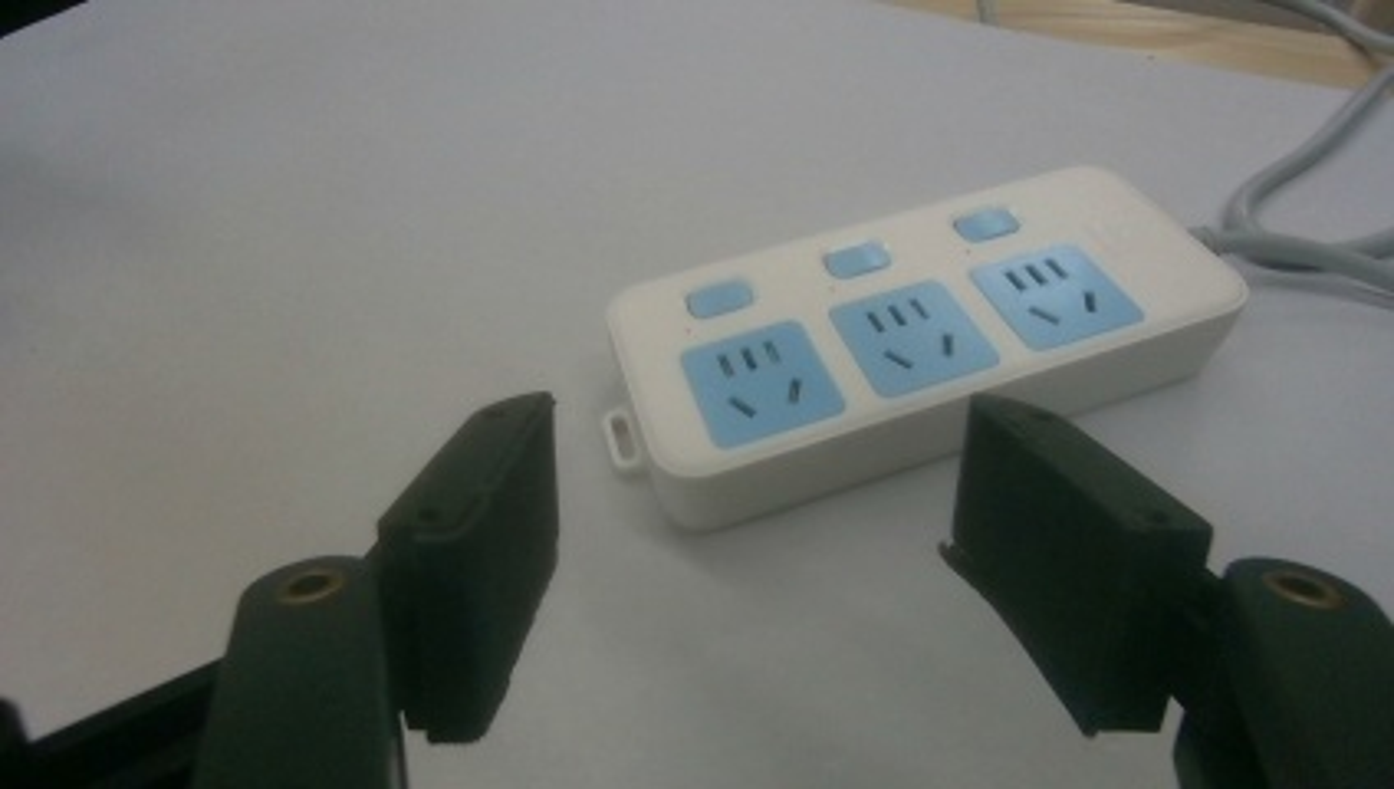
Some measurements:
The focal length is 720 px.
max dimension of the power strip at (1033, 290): 17.8 cm
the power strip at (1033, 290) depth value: 19.4 cm
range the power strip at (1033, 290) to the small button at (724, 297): 8.4 cm
